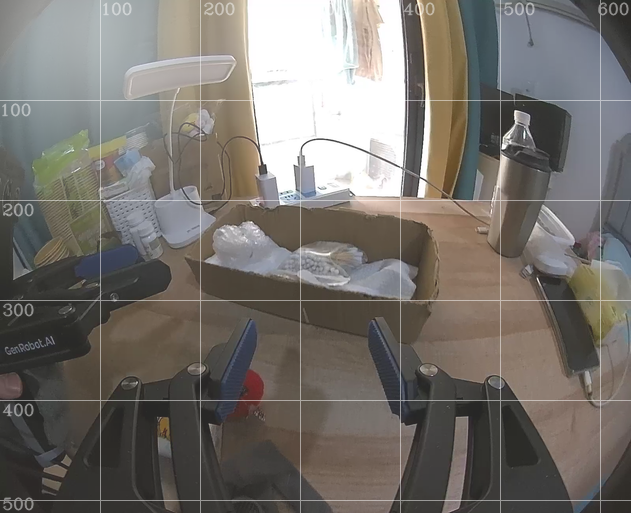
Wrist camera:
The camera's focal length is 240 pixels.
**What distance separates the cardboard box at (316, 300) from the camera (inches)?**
8.1

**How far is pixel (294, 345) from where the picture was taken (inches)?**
9.0

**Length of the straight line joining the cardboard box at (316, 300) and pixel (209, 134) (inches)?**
15.6

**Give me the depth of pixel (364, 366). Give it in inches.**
8.0

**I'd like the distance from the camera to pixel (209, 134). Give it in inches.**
15.8

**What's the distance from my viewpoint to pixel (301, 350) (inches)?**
8.9

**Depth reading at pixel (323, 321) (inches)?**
9.1

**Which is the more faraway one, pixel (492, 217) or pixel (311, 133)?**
pixel (311, 133)

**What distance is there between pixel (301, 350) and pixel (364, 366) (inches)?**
2.5

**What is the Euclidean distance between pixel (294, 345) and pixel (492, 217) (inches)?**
13.8

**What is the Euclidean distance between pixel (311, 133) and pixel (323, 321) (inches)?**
66.2

